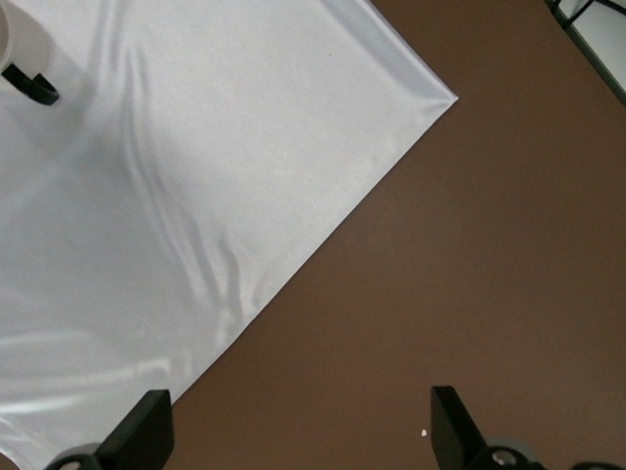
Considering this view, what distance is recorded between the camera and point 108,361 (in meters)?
0.546

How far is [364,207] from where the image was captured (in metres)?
0.558

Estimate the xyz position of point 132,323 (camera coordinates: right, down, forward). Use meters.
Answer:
(-0.219, 0.108, 0.543)

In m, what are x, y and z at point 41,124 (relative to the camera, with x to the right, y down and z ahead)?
(-0.299, -0.122, 0.495)

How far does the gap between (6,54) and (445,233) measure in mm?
507

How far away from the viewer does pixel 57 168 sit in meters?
0.504

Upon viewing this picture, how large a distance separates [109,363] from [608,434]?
0.736m

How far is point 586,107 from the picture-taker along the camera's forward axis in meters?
0.574

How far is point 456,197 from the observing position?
0.572 meters

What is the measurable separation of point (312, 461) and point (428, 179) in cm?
41.6

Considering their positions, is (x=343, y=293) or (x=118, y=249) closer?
(x=118, y=249)

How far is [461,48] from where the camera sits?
1.773 ft

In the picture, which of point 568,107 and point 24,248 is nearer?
point 24,248

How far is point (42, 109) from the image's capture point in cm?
49.2

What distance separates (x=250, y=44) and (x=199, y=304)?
315 millimetres

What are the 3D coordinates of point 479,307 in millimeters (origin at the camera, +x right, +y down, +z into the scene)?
(232, 101, 602)

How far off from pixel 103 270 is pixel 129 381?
0.472 ft

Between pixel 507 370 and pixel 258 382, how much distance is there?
0.354 metres

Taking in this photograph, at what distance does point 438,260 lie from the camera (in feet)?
1.910

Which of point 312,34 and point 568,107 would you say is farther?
point 568,107

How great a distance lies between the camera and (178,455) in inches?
22.86
